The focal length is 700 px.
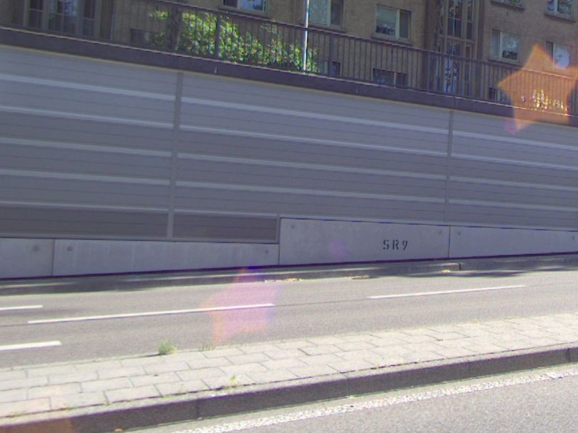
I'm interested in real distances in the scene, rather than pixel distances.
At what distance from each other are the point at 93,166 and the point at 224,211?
2.42 meters

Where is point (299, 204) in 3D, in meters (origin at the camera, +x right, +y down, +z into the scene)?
(0.24, -0.23, 14.47)

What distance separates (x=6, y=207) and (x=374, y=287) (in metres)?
6.32

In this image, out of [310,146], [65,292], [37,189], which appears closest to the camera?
[65,292]

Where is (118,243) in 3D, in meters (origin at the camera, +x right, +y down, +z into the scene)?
(-2.94, 0.44, 13.28)

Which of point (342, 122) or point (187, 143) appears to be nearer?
point (187, 143)

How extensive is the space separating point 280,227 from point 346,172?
180 centimetres

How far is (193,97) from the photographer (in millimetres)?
13689

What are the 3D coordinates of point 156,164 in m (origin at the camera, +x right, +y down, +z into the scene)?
(-2.36, -0.94, 13.53)

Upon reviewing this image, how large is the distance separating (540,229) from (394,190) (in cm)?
417

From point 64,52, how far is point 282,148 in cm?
419

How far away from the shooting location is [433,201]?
1549 centimetres

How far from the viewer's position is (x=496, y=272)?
42.5 ft

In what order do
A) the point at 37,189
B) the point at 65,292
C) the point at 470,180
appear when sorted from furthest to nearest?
1. the point at 470,180
2. the point at 37,189
3. the point at 65,292

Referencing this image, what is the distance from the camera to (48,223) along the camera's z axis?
12.9 meters

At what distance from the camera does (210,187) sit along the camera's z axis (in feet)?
45.4

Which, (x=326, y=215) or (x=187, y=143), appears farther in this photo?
(x=326, y=215)

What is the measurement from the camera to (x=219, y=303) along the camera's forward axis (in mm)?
9770

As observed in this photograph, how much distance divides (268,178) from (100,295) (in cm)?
429

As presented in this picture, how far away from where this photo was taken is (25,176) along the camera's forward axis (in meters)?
12.8

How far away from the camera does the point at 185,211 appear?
45.0 ft

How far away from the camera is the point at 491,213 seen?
16055mm

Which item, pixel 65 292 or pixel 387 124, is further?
pixel 387 124
